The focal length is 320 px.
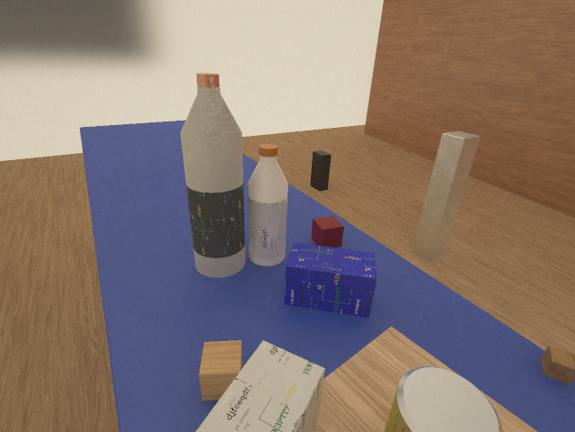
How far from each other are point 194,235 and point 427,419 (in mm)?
398

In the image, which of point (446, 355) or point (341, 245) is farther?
point (341, 245)

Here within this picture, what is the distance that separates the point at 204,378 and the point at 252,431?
103 millimetres

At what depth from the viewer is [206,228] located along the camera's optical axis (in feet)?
1.63

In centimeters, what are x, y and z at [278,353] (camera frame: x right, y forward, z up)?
(-0.8, 31.9, -13.6)

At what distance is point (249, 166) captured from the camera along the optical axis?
1047 mm

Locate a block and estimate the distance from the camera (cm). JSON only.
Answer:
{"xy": [219, 367], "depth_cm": 34.2}

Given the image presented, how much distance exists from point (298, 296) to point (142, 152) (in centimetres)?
91.5

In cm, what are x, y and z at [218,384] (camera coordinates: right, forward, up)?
(-7.3, 34.4, -18.0)

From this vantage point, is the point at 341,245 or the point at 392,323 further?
the point at 341,245

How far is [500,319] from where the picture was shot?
166.4cm

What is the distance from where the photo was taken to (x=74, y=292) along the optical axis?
5.666 ft

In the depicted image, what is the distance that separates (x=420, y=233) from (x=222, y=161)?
192.5 cm

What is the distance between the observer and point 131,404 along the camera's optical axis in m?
0.35

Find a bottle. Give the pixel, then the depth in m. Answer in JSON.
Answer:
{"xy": [214, 181], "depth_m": 0.462}

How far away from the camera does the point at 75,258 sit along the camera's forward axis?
1.99 meters

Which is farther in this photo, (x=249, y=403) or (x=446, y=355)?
(x=446, y=355)

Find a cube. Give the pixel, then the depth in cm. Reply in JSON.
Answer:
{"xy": [327, 231], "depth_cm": 61.3}

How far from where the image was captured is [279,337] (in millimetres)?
434

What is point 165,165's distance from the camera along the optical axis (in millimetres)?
1032
